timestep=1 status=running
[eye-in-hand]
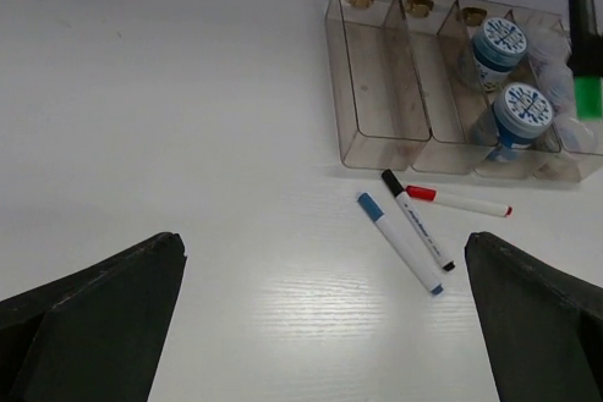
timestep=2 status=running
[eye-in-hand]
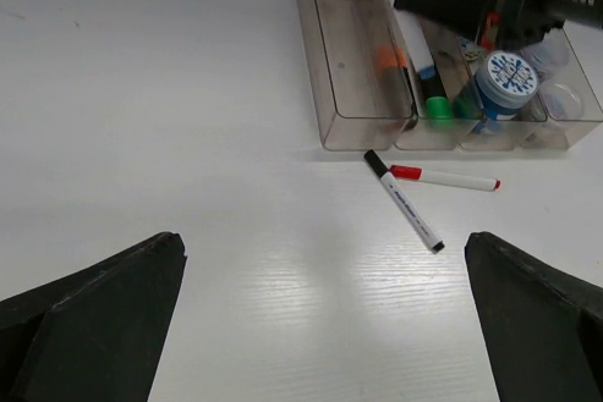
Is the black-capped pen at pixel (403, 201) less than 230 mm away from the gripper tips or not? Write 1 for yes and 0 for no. 0
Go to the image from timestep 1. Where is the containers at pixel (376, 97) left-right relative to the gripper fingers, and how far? 47 mm right.
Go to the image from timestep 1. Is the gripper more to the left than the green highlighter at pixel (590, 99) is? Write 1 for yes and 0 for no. 1
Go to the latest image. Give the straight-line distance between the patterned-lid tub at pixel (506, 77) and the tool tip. Distance is 414 mm.
